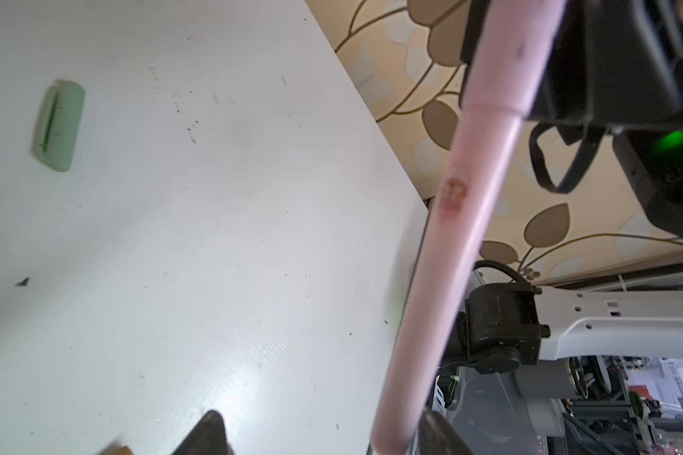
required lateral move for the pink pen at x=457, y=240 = Right.
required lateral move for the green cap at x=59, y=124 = Left.
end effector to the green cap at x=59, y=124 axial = 146 mm.
